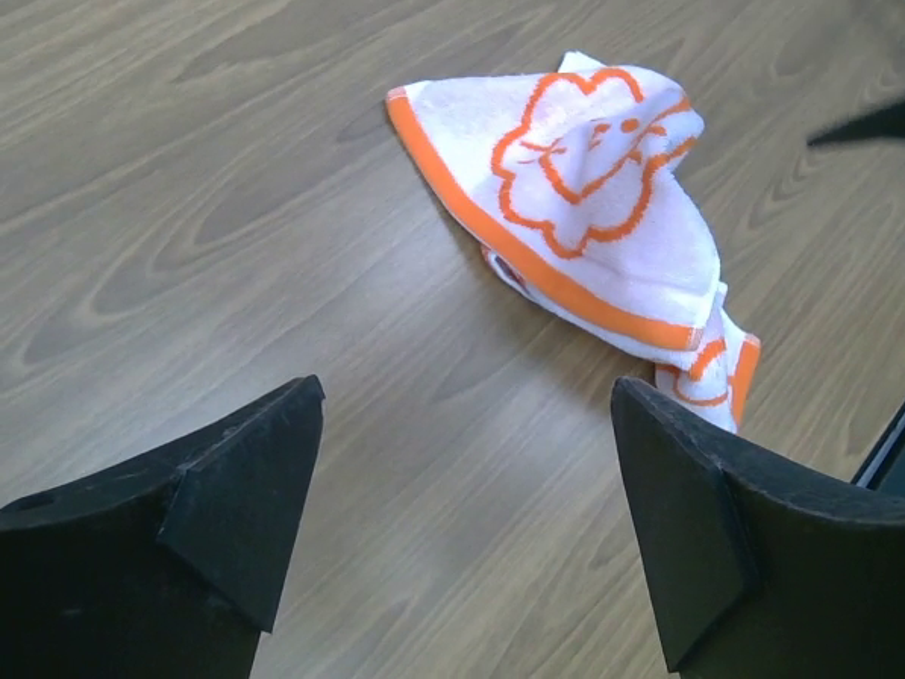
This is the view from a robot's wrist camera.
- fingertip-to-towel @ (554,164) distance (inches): 8.8
